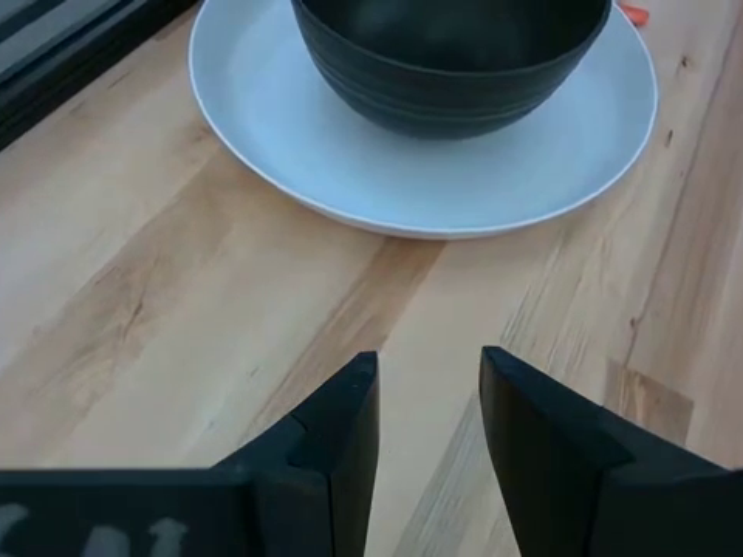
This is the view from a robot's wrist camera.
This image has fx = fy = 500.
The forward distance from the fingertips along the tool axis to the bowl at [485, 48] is nine inches.
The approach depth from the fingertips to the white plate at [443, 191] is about six inches.
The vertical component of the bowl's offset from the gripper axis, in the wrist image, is three inches up.
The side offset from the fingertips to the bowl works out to two inches right.
